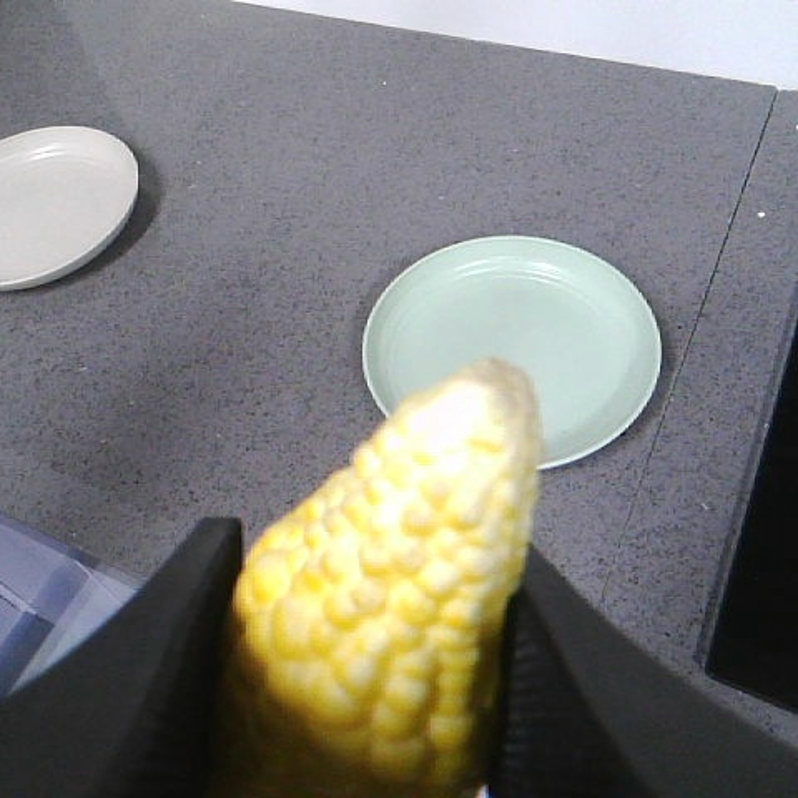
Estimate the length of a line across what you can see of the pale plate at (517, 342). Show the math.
Physical span ≈ 19.4 cm
Opposite edges: (382, 295), (651, 390)
Span in the image = sqrt((651 - 382)^2 + (390 - 295)^2) = 285 px
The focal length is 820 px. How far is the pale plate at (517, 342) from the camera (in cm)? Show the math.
Depth = focal length * physical span / span in the image = 820 * 19.4 / 285 = 55.8 cm
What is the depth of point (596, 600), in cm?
46.9
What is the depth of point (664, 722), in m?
0.07
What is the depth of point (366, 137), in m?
0.74
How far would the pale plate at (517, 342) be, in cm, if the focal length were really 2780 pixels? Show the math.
Depth = focal length * physical span / span in the image = 2780 * 19.4 / 285 = 189.2 cm
